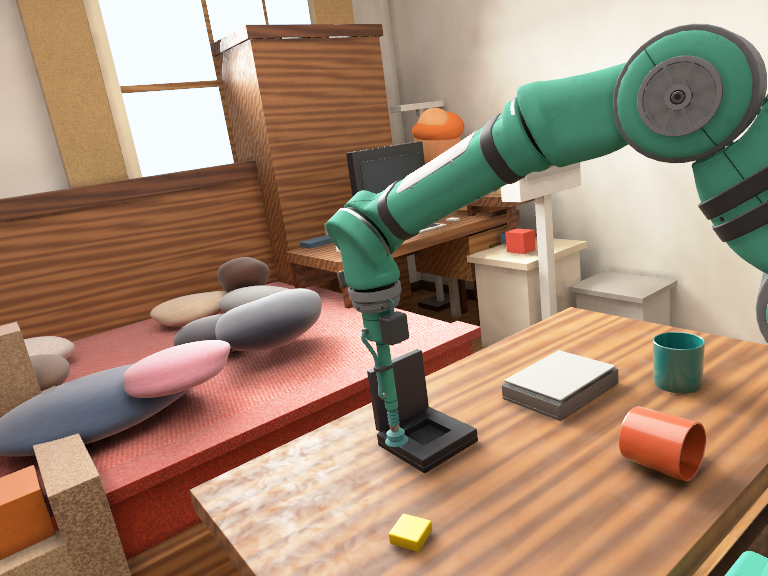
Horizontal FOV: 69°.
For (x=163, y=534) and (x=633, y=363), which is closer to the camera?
(x=633, y=363)

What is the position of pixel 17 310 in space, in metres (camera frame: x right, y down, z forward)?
(-1.844, 0.113, 2.795)

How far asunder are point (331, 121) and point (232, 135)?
0.710 metres

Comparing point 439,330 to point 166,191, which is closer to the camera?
point 439,330

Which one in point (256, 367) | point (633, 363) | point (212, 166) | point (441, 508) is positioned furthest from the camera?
point (212, 166)

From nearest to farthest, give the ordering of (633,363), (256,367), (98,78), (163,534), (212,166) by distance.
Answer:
1. (633,363)
2. (163,534)
3. (256,367)
4. (98,78)
5. (212,166)

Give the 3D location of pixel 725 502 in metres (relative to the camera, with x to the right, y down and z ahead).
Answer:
(0.510, 0.320, 0.829)

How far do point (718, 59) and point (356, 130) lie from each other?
3.289m

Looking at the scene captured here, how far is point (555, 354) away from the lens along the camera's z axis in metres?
1.296

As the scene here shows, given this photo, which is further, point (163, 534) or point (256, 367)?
point (256, 367)

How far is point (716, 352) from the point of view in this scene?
1.295 m

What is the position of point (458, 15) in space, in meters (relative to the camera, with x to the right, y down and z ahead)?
(0.504, -1.843, 3.757)

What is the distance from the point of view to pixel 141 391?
1754 mm

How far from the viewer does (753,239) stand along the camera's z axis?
43.9 cm

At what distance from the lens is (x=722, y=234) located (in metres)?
0.458

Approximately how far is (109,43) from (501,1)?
7.706 feet

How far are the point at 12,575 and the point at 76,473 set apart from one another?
25.7 centimetres

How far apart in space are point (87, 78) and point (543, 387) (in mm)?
3000

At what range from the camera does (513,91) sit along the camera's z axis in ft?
11.718

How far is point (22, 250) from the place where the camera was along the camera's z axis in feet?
9.094

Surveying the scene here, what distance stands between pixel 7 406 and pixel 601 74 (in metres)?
2.182

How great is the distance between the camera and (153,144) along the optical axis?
11.100 feet

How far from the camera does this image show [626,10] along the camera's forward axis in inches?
113.53
